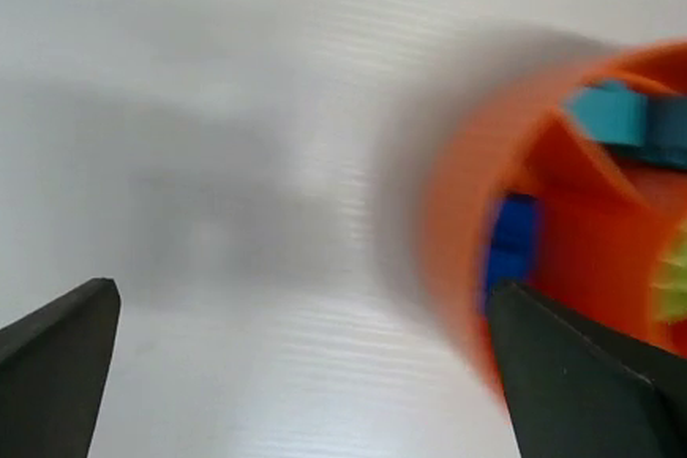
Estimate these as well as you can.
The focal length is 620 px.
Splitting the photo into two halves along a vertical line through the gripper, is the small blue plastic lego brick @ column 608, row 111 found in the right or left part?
right
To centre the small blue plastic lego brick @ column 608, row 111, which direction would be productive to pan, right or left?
right
